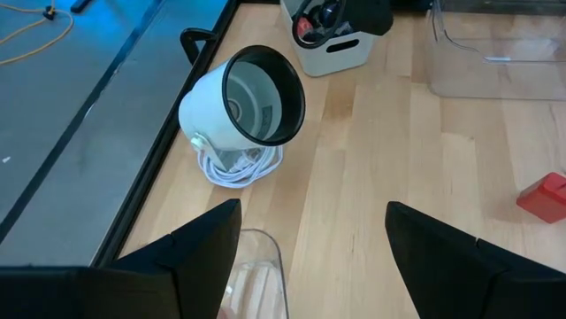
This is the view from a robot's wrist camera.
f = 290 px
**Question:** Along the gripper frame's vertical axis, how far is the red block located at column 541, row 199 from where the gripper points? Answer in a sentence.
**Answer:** The up/down move of the end effector in its own frame that lines it up with the red block located at column 541, row 199 is 0.105 m down.

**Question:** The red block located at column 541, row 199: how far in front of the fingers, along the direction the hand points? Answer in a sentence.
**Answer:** Measured along the approach axis, the fingertips are short of the red block located at column 541, row 199 by 0.214 m.

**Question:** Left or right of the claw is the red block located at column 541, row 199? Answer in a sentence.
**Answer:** Horizontally, the red block located at column 541, row 199 is offset from the gripper to the right.

